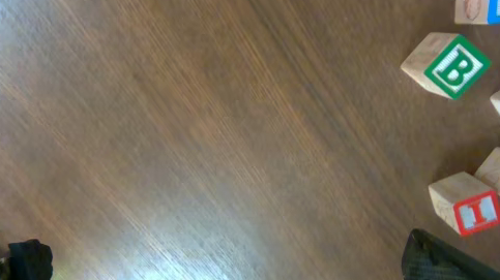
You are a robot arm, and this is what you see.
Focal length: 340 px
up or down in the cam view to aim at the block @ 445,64 up
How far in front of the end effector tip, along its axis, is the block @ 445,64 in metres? 0.138
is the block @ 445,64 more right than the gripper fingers Yes
